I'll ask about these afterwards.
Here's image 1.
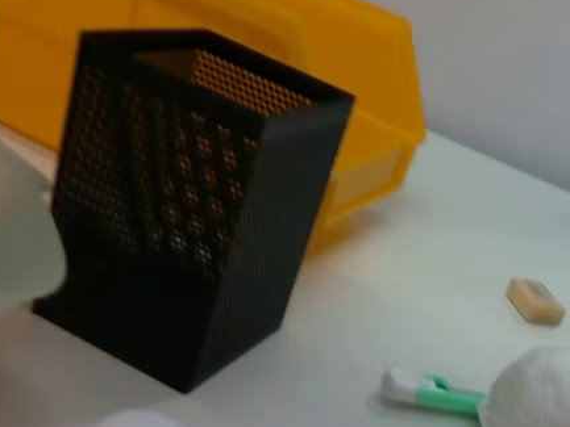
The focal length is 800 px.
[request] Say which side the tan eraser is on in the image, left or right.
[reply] right
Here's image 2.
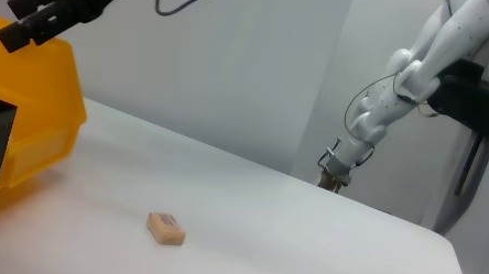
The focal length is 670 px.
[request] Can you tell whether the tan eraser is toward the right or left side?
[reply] left
